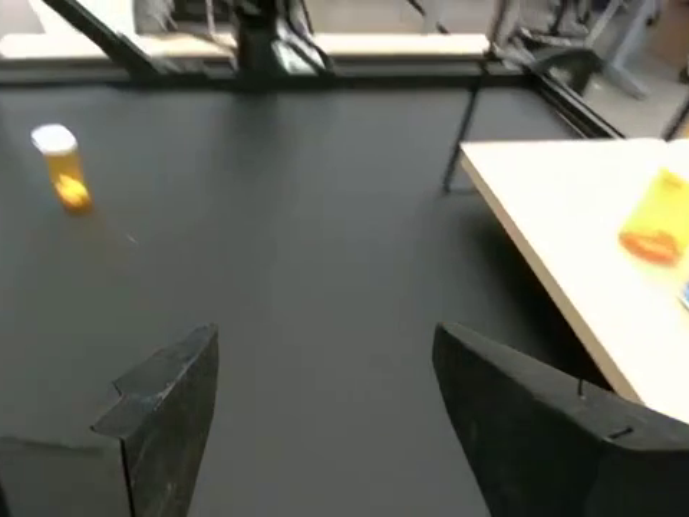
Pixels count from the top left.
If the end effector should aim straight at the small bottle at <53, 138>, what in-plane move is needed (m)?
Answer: Approximately 0.191 meters left and 0.018 meters up.
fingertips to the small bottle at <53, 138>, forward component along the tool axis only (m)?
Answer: About 0.280 meters.
